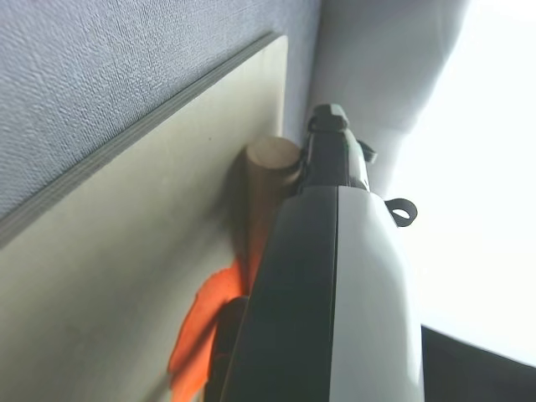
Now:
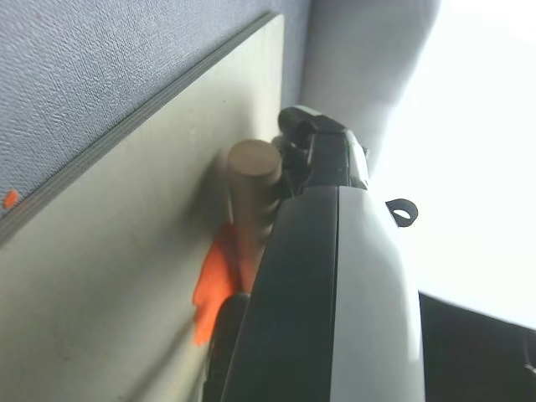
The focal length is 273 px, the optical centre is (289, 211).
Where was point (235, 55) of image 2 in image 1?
[225, 84]
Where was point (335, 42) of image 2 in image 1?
[344, 65]
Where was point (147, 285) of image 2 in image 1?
[99, 374]
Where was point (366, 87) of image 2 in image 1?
[376, 113]
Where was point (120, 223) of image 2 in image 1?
[48, 317]
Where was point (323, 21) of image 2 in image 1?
[332, 43]
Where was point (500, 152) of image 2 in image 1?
[520, 186]
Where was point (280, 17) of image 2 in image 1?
[283, 38]
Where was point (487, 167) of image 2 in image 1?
[504, 201]
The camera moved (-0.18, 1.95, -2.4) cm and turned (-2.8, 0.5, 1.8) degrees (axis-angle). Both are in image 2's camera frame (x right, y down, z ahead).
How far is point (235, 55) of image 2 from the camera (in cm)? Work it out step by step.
In image 1: (225, 84)
Lens distortion: small
Without the rotation = (225, 84) rotated by (2.8, -0.5, -1.8) degrees = (217, 69)
Shift in x = 217 − 235 = -18 px
Pixels from centre = 217 − 289 = -72 px
Depth = (focal length × move right − pixels from centre × move ahead) ÷ shift = (273 × (-0.18) − (-72) × (-2.4)) ÷ (-18) = (-49.14 − 172.8) ÷ (-18) = -221.94 ÷ (-18) = 12.3 cm
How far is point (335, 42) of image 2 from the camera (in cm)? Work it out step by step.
In image 1: (344, 65)
Lens distortion: small
Without the rotation = (344, 65) rotated by (2.8, -0.5, -1.8) degrees = (338, 46)
Shift in y = 46 − 42 = 4 px, too small to triangulate
Depth by eye ≈ 24.8 cm
